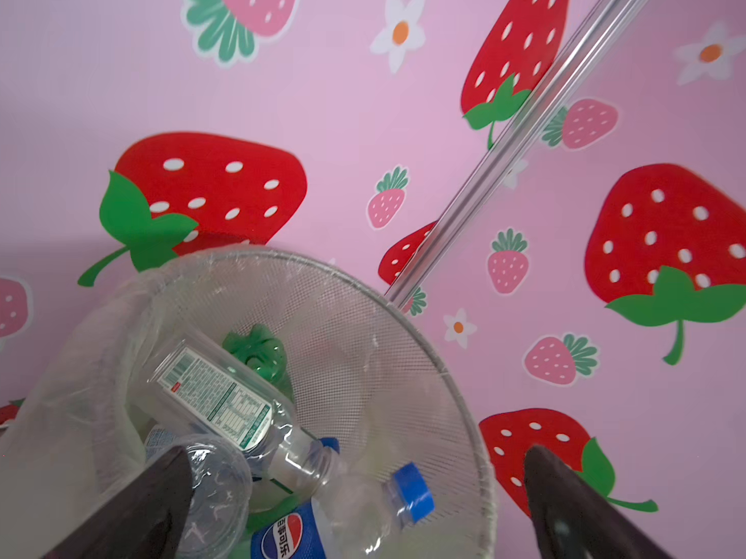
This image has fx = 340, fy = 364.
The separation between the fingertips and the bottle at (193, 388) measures 17.9 cm.
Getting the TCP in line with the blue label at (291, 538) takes 4.5 cm to the left and 15.2 cm down.
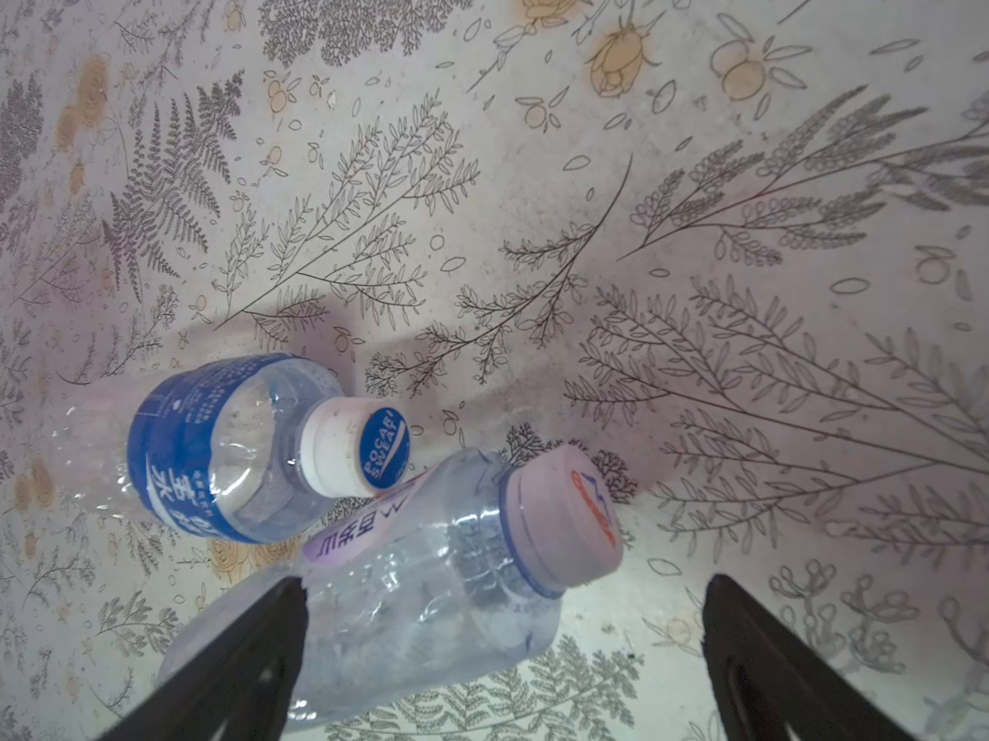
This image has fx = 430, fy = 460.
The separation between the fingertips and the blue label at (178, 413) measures 12.2 cm.
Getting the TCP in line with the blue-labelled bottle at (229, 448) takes 8.7 cm to the left and 0.5 cm up.
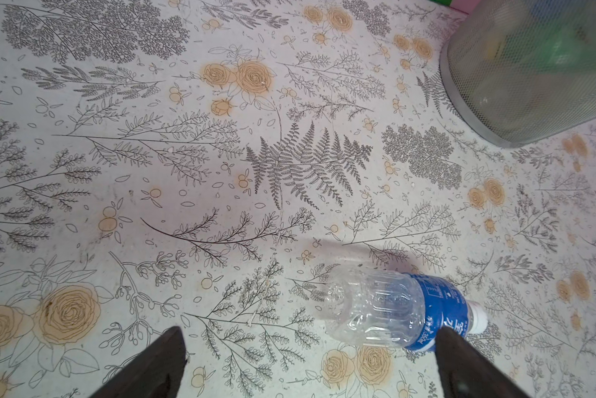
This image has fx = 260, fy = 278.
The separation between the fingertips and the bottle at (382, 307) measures 13.8 cm.
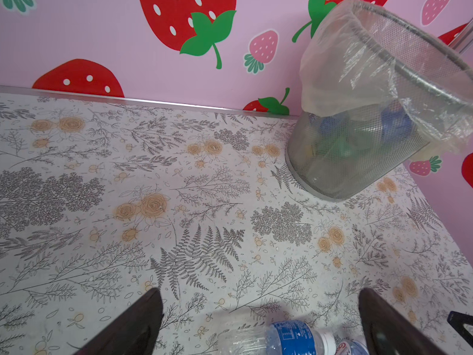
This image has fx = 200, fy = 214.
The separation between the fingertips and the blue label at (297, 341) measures 22.0 cm.
